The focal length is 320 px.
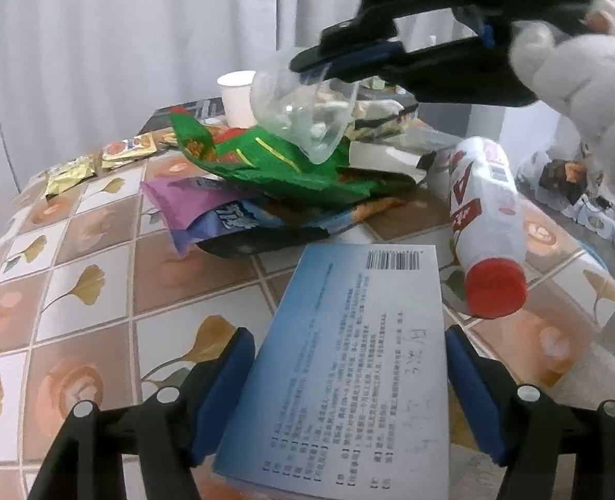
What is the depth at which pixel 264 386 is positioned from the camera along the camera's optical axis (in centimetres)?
10.4

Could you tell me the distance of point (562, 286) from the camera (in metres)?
0.20

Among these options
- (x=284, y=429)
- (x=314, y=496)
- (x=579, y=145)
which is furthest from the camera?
(x=579, y=145)

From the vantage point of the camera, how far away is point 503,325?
7.21 inches

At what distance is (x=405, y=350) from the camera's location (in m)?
0.11

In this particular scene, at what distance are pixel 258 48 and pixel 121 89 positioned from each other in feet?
1.75

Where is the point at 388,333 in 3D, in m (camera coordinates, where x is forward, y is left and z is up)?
(0.115, -0.030, -0.032)

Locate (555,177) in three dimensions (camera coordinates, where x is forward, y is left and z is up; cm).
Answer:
(109.6, -110.9, 33.8)

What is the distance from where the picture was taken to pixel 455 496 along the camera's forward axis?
108 mm

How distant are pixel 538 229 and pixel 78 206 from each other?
54.3 cm

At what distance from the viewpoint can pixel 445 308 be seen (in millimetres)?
202

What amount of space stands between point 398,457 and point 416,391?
0.02m

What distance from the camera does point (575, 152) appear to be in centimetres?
117.5

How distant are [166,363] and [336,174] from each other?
0.705ft

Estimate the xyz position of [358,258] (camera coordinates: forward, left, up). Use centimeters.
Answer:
(15.7, -2.5, -0.4)

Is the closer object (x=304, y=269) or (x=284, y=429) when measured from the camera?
(x=284, y=429)

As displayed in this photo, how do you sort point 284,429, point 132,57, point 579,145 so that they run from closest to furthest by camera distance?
point 284,429, point 132,57, point 579,145

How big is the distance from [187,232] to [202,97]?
1081mm

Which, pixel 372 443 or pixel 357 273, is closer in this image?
pixel 372 443

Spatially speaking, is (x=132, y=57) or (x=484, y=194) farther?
(x=132, y=57)

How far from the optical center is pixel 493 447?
2.30 inches

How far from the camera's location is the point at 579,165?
3.484 feet

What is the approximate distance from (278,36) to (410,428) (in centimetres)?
121.7
